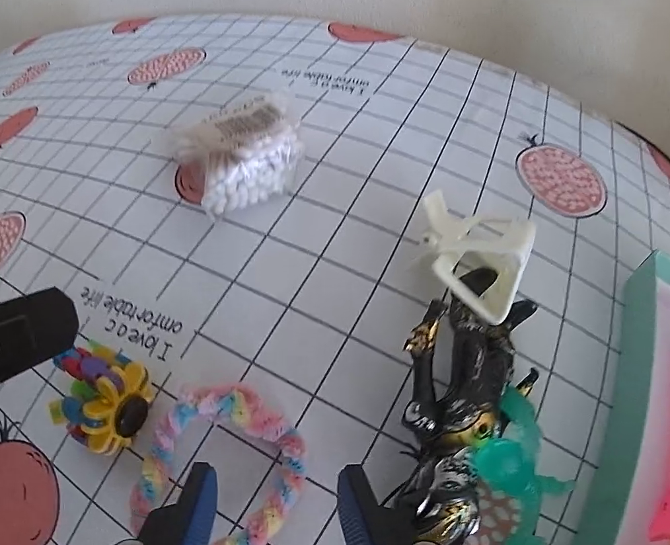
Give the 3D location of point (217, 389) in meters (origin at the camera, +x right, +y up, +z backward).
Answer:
(-0.046, -0.045, -0.150)

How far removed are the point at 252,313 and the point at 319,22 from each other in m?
0.311

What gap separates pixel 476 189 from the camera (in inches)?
8.52

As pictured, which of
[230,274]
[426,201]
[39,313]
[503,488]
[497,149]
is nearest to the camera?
[39,313]

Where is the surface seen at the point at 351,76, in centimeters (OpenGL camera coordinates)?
(1.7, 14.8, -28.2)

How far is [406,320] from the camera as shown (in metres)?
0.173

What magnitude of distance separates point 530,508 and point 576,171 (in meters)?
0.210

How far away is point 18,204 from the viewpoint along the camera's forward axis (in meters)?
0.234

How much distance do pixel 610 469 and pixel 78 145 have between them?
0.379 metres

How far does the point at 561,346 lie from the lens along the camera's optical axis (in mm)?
166

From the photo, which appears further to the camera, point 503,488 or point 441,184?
point 441,184

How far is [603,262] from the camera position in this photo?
193mm

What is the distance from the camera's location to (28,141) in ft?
0.927

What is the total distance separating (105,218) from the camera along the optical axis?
0.701ft

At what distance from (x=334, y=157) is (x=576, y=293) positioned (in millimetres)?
148

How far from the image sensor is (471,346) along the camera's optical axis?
0.136 m

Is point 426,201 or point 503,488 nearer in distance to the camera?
point 503,488
